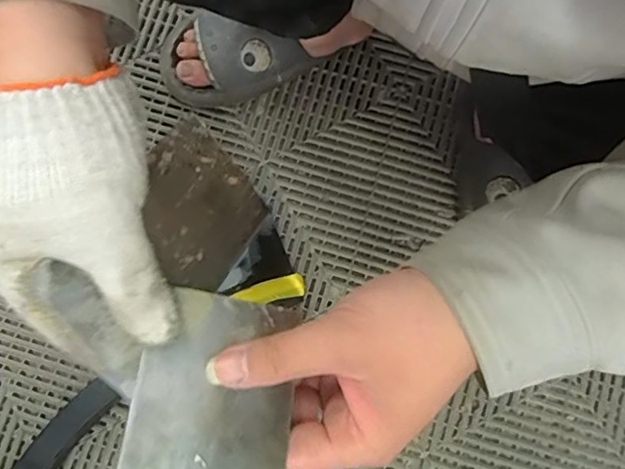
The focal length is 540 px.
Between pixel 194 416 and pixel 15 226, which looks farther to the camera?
pixel 194 416

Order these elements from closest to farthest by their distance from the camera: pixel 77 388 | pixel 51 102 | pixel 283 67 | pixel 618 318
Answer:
pixel 51 102 → pixel 618 318 → pixel 77 388 → pixel 283 67

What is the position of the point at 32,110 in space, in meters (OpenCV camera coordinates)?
(-0.108, -0.048, 0.202)

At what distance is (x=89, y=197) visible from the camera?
0.205 meters

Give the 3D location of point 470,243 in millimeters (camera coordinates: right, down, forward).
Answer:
(73, 5, 260)

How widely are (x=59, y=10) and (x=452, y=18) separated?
0.528 feet

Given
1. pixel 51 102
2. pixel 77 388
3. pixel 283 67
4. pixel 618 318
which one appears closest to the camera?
pixel 51 102

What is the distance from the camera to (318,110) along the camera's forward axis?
696 millimetres

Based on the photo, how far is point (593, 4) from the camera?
22.2 centimetres

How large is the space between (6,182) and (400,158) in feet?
1.786

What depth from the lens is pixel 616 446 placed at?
0.630m

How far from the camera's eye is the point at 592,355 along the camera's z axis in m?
0.251

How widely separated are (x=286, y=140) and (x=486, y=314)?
0.484 meters

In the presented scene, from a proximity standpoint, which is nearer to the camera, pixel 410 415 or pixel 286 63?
pixel 410 415

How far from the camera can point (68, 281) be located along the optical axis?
8.92 inches

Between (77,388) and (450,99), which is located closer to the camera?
(77,388)

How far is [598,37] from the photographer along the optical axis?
9.28 inches

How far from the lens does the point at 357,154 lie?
68.8cm

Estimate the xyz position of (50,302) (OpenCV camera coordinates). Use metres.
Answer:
(-0.112, 0.029, 0.220)

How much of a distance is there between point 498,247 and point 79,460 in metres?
0.538

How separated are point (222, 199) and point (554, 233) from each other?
0.539 ft

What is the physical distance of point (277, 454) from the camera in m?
0.247

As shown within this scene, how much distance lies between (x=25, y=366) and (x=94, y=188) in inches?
19.65
